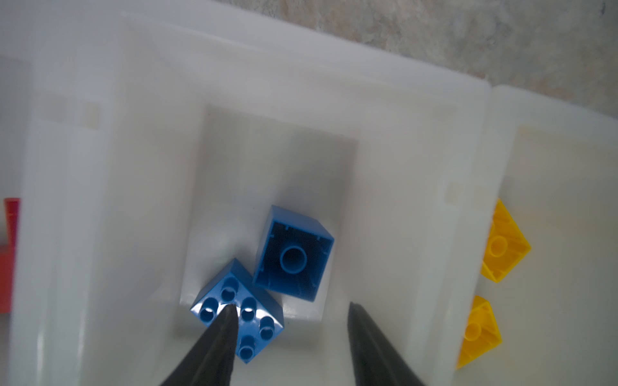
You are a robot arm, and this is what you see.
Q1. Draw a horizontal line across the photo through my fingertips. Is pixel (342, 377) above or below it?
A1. below

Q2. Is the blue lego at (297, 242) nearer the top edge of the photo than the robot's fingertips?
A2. yes

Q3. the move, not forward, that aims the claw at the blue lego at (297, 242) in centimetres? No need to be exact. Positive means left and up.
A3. [0, 2]

